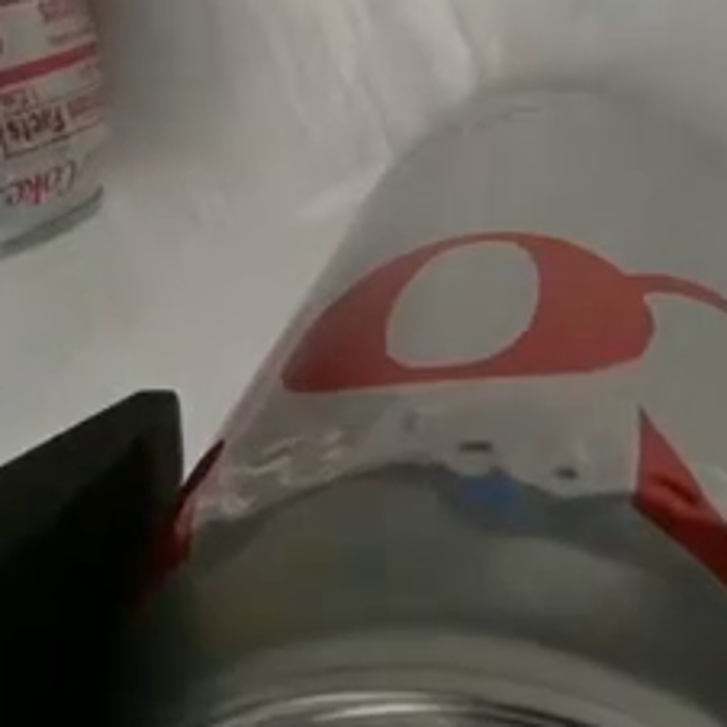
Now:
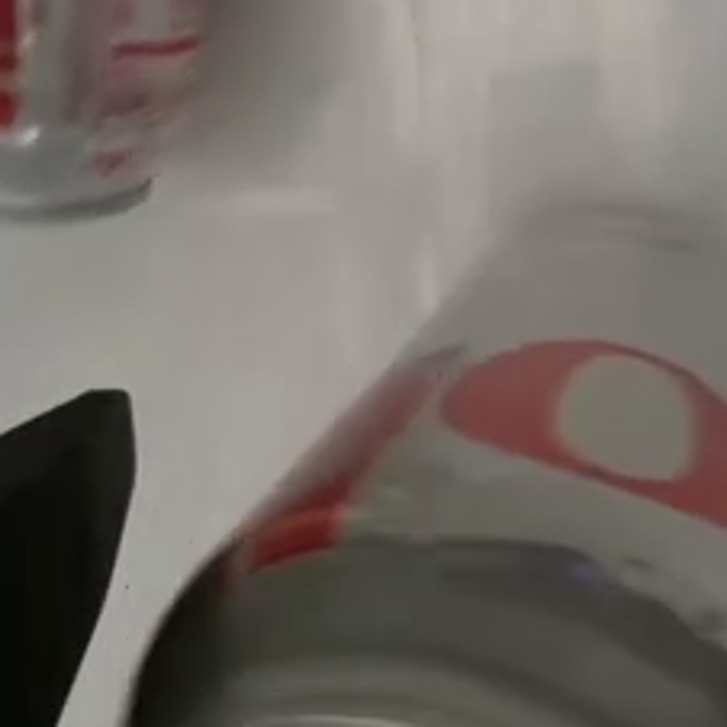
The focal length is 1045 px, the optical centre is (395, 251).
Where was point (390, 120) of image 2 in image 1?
[316, 66]
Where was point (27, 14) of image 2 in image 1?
out of view
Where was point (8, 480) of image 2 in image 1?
on the gripper
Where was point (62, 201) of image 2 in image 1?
out of view
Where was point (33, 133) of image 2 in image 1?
out of view
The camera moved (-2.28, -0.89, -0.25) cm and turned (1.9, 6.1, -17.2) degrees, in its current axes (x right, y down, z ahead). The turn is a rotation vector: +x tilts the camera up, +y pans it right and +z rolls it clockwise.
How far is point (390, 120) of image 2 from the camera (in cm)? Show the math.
Match in image 1: (316, 66)
Lens distortion: small
With the camera's turn undone = (316, 66) rotated by (-1.9, -6.1, 17.2) degrees = (259, 67)
Shift in x = 259 - 390 = -131 px
Pixels from centre = 259 - 395 = -136 px
Depth = (focal length * move right - pixels from centre * move ahead) / shift = (1045 * (-2.28) - (-136) * (-0.25)) / (-131) = (-2382.6 - 34) / (-131) = -2416.6 / (-131) = 18.4 cm
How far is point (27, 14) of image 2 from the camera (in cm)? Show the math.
Match in image 1: out of view, so can't triangulate
Depth ~ 13.0 cm
